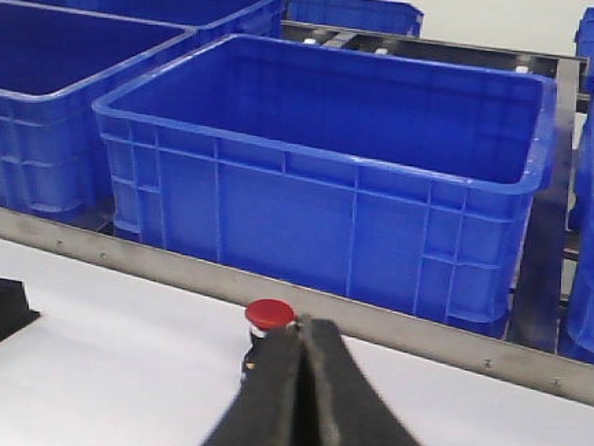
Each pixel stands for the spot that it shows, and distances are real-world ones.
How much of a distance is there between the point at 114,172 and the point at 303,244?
0.698ft

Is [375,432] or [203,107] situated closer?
[375,432]

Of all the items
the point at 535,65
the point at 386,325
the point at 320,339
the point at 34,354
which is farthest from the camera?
the point at 535,65

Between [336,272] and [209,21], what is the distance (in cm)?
74.5

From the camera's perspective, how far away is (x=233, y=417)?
85mm

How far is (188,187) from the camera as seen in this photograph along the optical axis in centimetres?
66.7

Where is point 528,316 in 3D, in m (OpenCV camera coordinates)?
(0.215, 0.086, 0.638)

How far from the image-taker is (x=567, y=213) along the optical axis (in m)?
0.817

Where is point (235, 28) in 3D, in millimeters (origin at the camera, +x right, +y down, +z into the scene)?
(-94, -297, 1018)

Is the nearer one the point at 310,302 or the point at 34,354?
the point at 34,354

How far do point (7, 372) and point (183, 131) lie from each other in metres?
0.254

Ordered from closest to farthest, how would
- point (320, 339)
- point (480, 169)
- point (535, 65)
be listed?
point (320, 339)
point (480, 169)
point (535, 65)

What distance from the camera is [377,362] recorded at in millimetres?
617

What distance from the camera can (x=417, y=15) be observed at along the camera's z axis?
213.8cm

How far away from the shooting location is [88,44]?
997 mm

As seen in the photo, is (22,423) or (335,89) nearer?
(22,423)

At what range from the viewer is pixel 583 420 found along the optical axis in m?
0.568

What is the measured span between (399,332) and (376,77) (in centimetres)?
36.2

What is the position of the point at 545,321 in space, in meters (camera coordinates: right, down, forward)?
(0.228, 0.090, 0.631)

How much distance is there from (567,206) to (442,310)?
0.303 metres

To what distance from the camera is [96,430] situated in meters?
0.506

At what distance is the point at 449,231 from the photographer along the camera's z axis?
1.907ft

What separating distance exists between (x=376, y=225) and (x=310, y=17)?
176.2 cm
